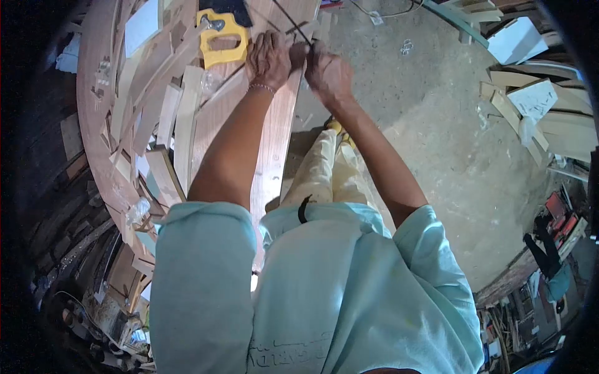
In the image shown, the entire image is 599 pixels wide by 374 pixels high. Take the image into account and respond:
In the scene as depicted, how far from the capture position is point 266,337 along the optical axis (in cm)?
11.9

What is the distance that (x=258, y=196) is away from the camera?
1.555 ft

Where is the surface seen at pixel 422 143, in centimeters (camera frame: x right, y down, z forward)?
(72.0, -32.3, 104.9)

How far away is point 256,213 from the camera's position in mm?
507

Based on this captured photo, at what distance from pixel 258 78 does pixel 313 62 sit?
0.097 meters

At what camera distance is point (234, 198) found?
17.9 cm

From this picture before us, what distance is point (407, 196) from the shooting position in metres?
0.254

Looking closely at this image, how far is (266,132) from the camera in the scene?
0.370m

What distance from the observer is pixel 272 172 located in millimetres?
428

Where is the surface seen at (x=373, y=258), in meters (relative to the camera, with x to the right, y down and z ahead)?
(0.083, 0.084, 0.229)

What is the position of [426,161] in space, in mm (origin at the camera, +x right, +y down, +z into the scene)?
(793, -221, 1127)

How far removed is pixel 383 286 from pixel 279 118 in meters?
0.330

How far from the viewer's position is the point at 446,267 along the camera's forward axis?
0.179 metres

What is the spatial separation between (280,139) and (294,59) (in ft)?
0.534

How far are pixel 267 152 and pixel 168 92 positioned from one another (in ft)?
0.891

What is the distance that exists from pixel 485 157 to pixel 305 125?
1392mm

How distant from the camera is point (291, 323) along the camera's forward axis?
5.26 inches
